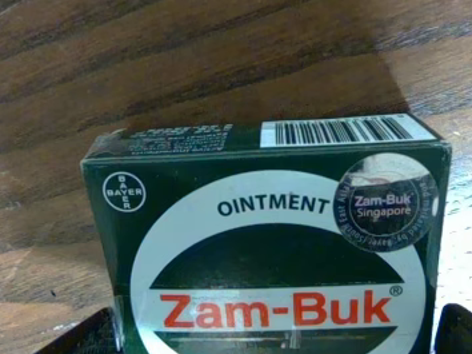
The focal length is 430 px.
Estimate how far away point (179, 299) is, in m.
0.083
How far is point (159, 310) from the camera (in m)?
0.084
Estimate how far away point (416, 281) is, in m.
0.079
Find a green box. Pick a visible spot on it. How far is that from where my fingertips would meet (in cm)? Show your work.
Where the fingertips would meet: pixel (268, 327), depth: about 9.5 cm
Green box: pixel (270, 241), depth: about 7.8 cm
Forward = object depth - fingertip depth = 7.8 - 9.5 = -1.7 cm
Right of the fingertips: about 0.1 cm
Down from the fingertips: about -2.2 cm
Total distance = sqrt(forward^2 + right^2 + down^2) = sqrt((-1.7)^2 + 0.1^2 + (-2.2)^2) = 2.8 cm
